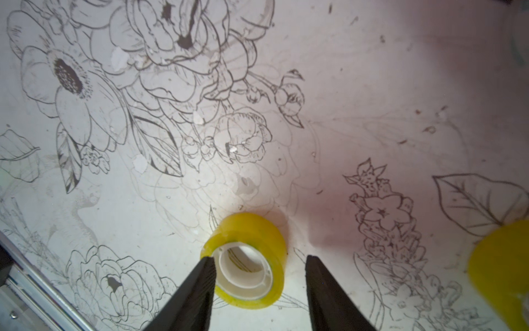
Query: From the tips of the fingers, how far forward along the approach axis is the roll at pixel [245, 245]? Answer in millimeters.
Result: 6
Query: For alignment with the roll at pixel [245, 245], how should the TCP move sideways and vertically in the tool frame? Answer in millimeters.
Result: left by 8, up by 8
